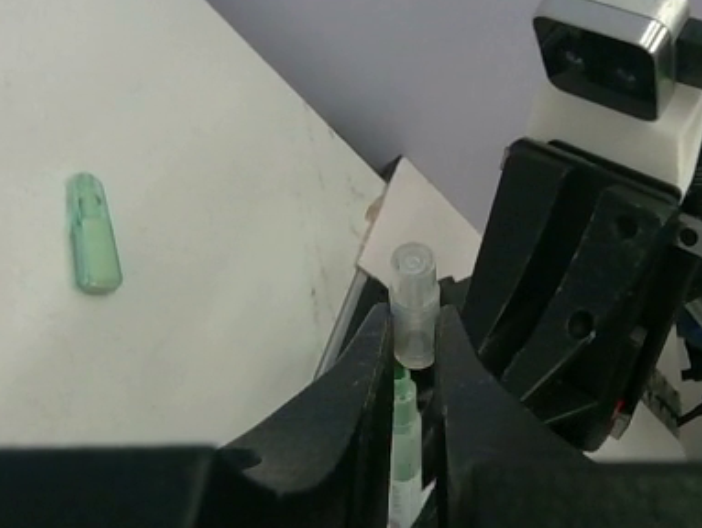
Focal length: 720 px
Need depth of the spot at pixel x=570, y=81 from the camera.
Its depth is about 225 mm.
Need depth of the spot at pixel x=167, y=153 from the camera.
Its depth is about 579 mm.
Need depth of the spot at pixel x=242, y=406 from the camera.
Its depth is about 519 mm.
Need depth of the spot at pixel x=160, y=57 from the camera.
Its depth is about 622 mm.
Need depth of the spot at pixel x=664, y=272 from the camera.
Its depth is about 231 mm.
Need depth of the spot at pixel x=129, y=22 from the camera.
Its depth is about 614 mm.
